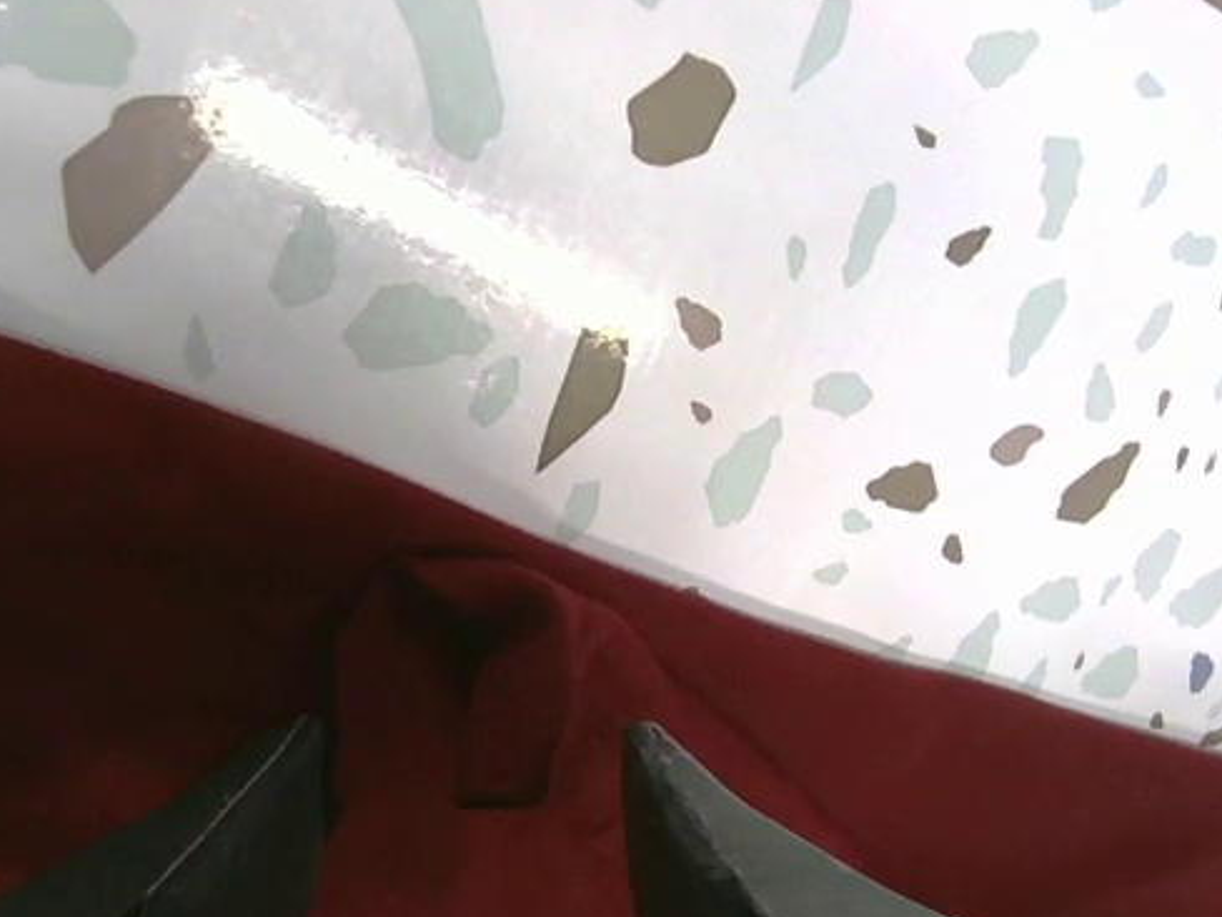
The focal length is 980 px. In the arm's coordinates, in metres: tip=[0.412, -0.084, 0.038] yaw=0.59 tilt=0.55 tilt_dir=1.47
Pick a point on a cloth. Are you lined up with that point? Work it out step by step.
Cloth: at (21, 582)
Where the gripper would land: (438, 686)
Error right in the image ≈ -0.058 m
Error up in the image ≈ 0.027 m
Image right, in the arm's axes = (cos(yaw), sin(yaw)) = (cos(0.59), sin(0.59)) = (0.831, 0.556)
Image up, in the arm's axes = (-sin(yaw), cos(yaw)) = (-0.556, 0.831)
Move = error right * image right + error up * image up = -0.058 * (0.831, 0.556) + 0.027 * (-0.556, 0.831) = (-0.063, -0.010) m
Target = tip + move = (0.412, -0.084) + (-0.063, -0.010) = (0.349, -0.094) m
Length of the move = sqrt((-0.063)^2 + (-0.010)^2) = 0.064 m
Lined up (within 0.02 m)? 0.064 >= 0.02, so no
